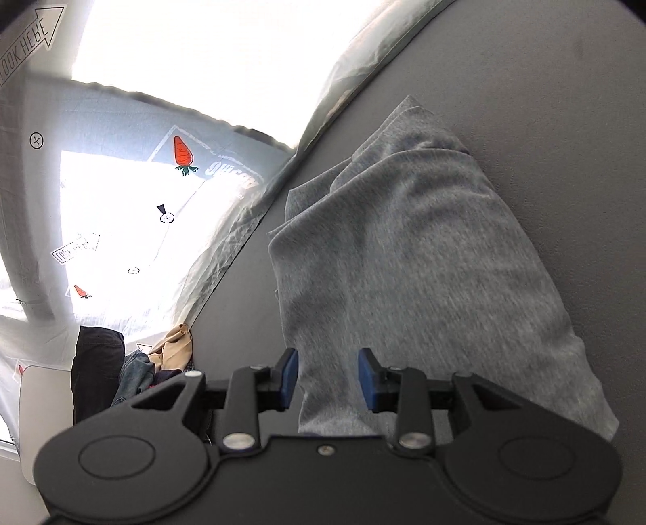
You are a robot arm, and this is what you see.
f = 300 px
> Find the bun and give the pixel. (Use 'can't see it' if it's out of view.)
can't see it
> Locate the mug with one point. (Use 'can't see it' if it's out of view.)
can't see it
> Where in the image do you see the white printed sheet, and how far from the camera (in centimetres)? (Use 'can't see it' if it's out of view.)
(122,227), 44.1cm
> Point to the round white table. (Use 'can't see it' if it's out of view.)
can't see it
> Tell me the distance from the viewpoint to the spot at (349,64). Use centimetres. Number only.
31.1
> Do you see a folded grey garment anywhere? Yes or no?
yes
